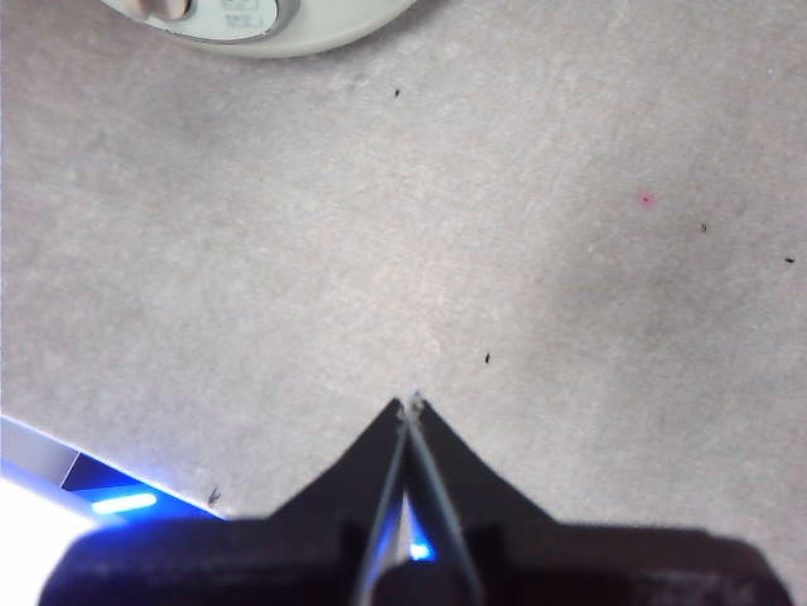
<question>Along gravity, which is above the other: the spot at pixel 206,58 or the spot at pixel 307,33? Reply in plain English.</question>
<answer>The spot at pixel 307,33 is higher.</answer>
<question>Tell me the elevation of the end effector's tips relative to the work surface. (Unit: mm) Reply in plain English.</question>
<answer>I'd estimate 183mm.</answer>
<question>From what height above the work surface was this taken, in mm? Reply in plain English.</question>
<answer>It's 319mm up.</answer>
